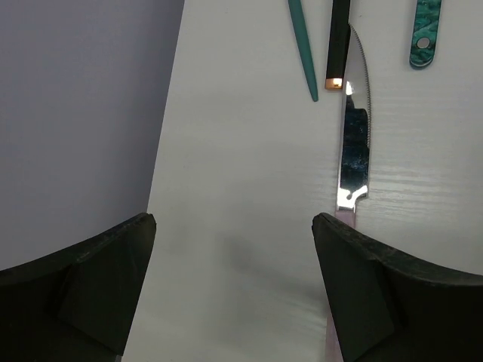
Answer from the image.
<question>Does the green marbled handle appear somewhere other than left of the photo's centre?
[A] yes [B] no</question>
<answer>A</answer>
<question>Would shoving the green marbled handle rightward bring it closer to the middle of the picture?
[A] yes [B] no</question>
<answer>B</answer>
